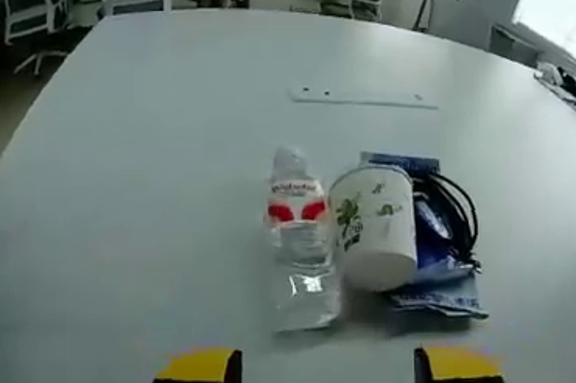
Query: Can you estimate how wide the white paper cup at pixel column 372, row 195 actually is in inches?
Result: ~2.3 inches.
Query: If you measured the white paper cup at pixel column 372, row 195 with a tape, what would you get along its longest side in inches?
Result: ~3.8 inches.
